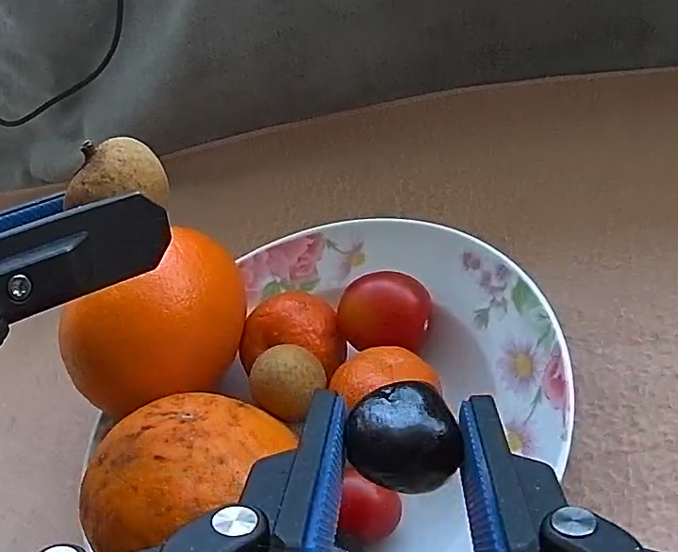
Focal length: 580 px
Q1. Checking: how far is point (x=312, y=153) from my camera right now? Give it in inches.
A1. 13.2in

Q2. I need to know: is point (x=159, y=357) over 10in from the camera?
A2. no

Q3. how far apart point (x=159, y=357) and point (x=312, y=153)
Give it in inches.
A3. 7.4in

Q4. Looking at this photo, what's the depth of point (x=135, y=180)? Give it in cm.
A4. 13.4cm

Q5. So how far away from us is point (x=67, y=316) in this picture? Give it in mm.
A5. 190mm

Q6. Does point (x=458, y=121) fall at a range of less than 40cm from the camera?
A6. yes

